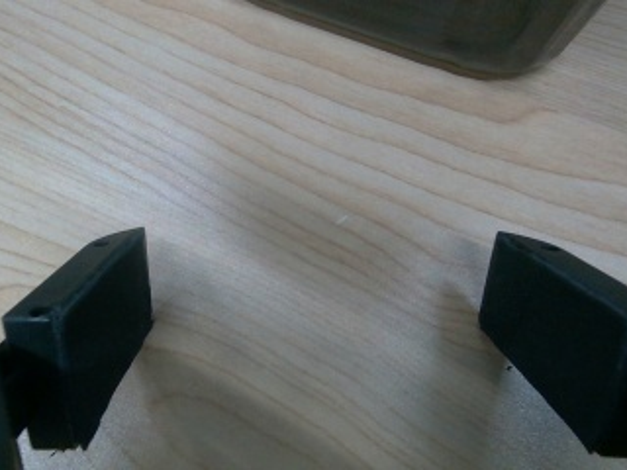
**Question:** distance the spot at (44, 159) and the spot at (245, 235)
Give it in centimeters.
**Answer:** 6.5 cm

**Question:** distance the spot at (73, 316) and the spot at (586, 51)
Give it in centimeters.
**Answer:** 17.6 cm

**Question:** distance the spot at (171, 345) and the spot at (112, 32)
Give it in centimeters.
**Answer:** 11.6 cm

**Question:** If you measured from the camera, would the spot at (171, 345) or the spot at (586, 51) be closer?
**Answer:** the spot at (171, 345)

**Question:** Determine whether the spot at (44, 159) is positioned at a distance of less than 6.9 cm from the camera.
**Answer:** no

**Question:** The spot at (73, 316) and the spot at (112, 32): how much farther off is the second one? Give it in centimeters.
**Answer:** 8.5 cm

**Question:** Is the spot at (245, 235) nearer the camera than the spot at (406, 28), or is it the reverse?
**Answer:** the spot at (245, 235)

